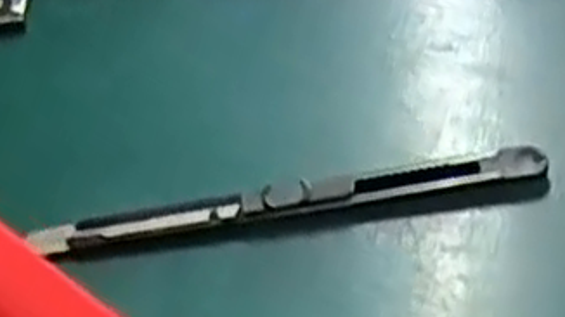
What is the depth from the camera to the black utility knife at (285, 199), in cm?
34.4
